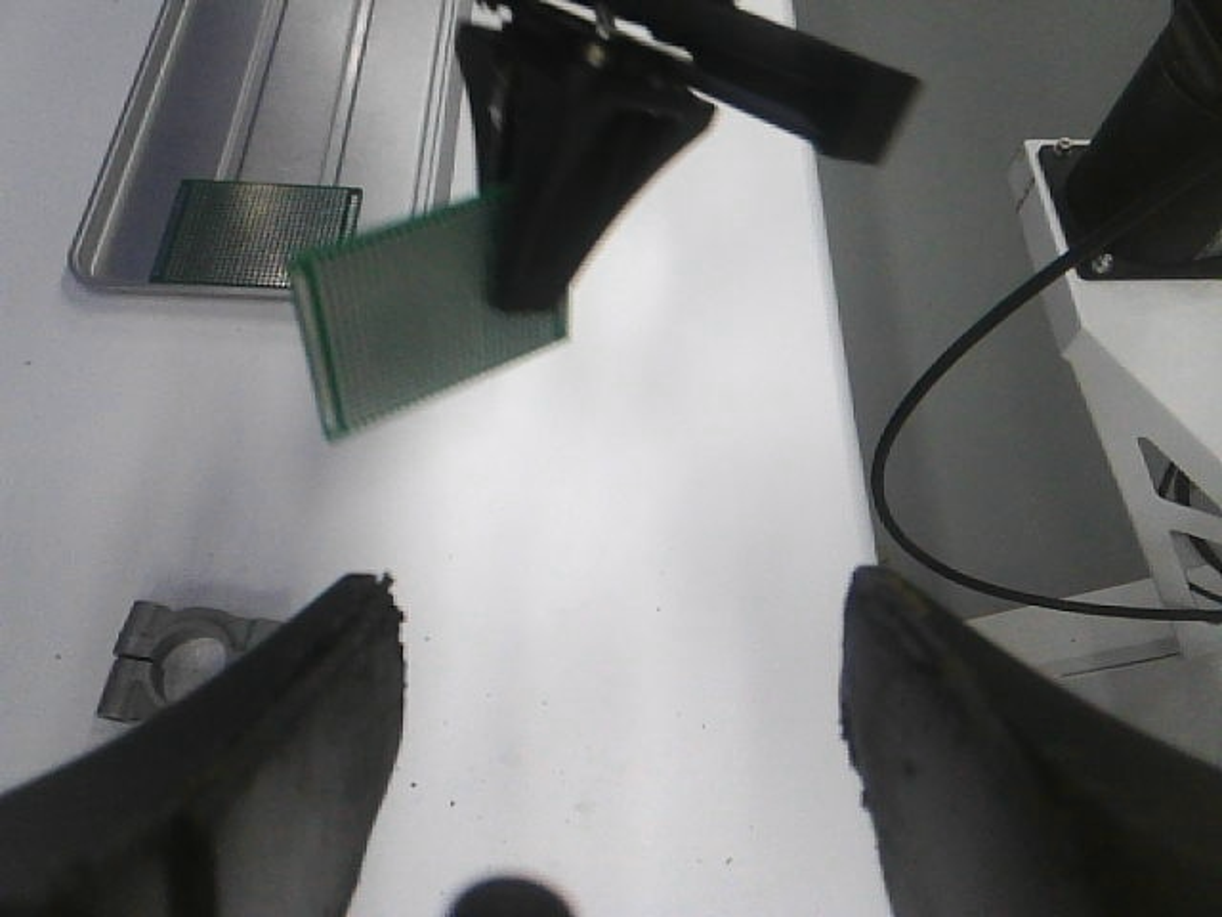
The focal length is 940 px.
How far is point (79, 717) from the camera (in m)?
0.317
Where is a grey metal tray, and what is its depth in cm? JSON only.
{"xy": [308, 94], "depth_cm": 47.8}
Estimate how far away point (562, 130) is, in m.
0.215
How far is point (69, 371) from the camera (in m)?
0.384
